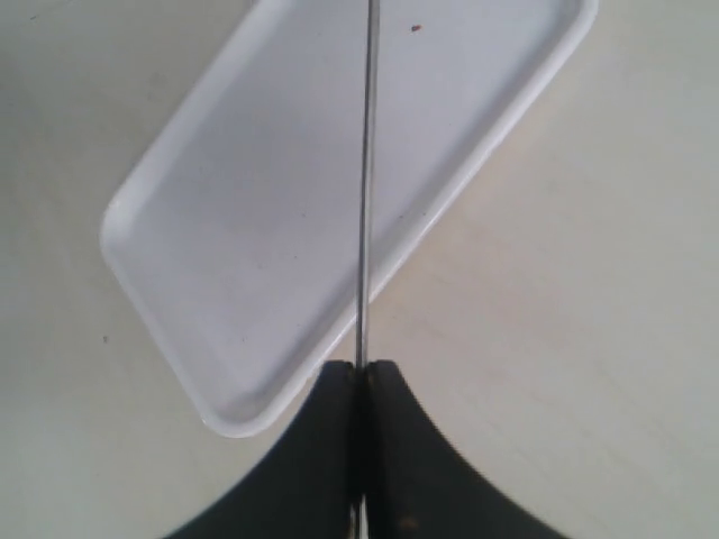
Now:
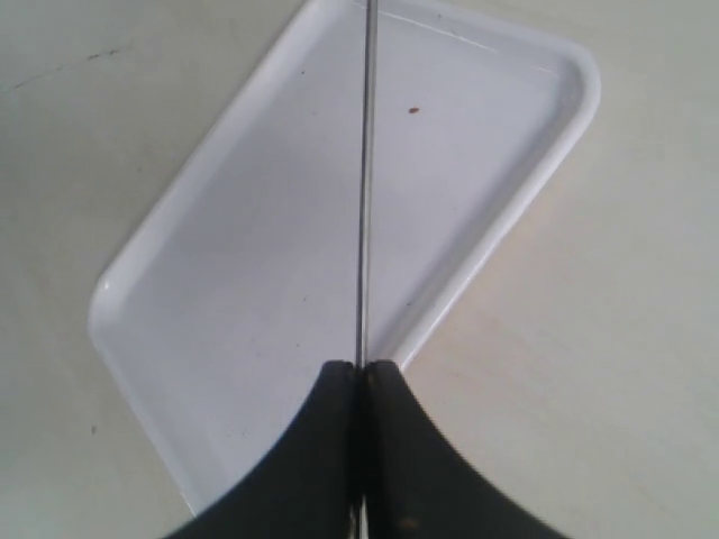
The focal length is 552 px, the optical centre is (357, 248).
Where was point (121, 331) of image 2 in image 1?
[131, 248]
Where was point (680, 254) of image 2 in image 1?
[664, 159]
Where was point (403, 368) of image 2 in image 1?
[393, 274]
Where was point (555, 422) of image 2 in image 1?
[533, 319]
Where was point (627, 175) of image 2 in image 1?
[619, 85]
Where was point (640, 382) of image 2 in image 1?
[616, 280]
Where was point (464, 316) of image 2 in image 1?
[453, 224]
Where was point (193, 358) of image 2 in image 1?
[198, 271]
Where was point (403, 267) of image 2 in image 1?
[398, 181]
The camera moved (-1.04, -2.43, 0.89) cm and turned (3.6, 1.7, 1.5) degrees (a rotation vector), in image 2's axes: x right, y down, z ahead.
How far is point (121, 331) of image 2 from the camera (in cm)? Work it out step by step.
Same point in image 1: (131, 248)
Lens distortion: small
With the camera's turn undone = (131, 248) rotated by (-3.6, -1.7, -1.5) degrees = (112, 289)
Parallax in y = 289 - 331 = -42 px
Pixels from centre = 289 - 248 = 41 px
Depth = (focal length × move down - pixels from centre × move ahead) / parallax = (552 × (-2.43) - 41 × 0.89) / (-42) = (-1341.36 - 36.49) / (-42) = -1377.85 / (-42) = 32.8 cm
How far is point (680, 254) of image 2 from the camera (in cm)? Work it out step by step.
Same point in image 1: (664, 159)
Lens distortion: small
With the camera's turn undone = (664, 159) rotated by (-3.6, -1.7, -1.5) degrees = (639, 188)
Parallax in y = 188 - 254 = -66 px
Pixels from centre = 188 - 248 = -60 px
Depth = (focal length × move down - pixels from centre × move ahead) / parallax = (552 × (-2.43) - (-60) × 0.89) / (-66) = (-1341.36 - (-53.4)) / (-66) = -1287.96 / (-66) = 19.5 cm
